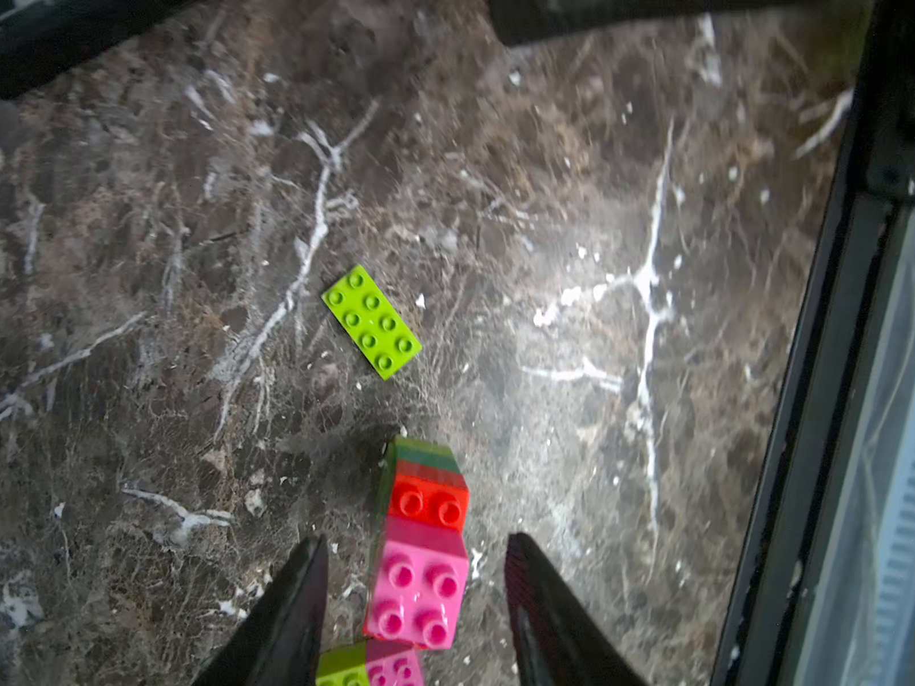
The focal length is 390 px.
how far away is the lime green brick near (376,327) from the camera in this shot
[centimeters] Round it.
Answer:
24 centimeters from the camera.
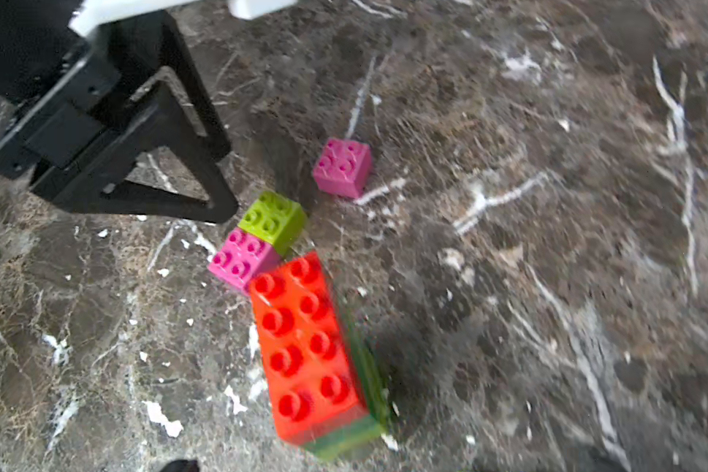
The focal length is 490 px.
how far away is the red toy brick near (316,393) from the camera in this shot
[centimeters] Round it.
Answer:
18 centimeters from the camera.
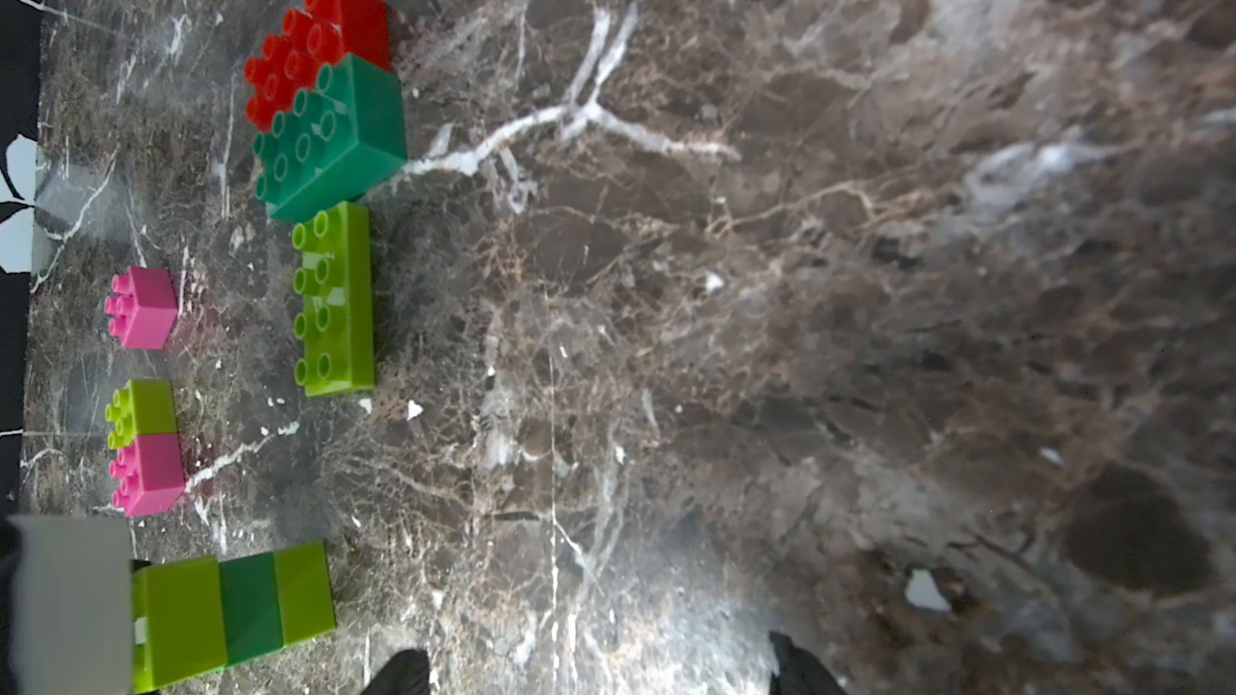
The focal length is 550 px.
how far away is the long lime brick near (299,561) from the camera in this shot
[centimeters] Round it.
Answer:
20 centimeters from the camera.
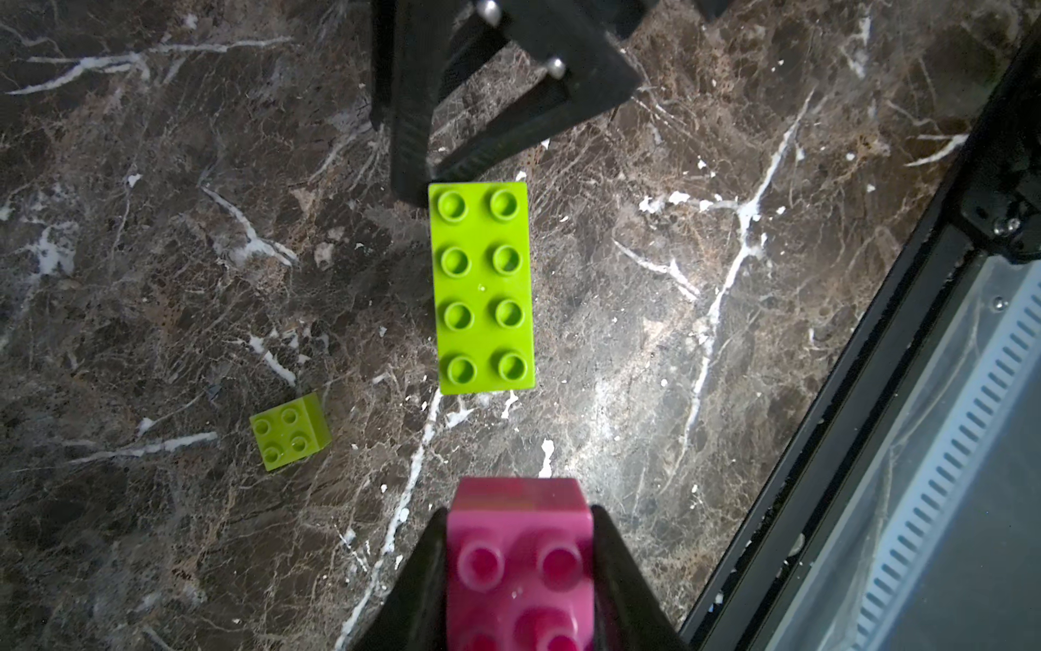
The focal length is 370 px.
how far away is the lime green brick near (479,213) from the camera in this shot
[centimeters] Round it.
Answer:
12 centimeters from the camera.
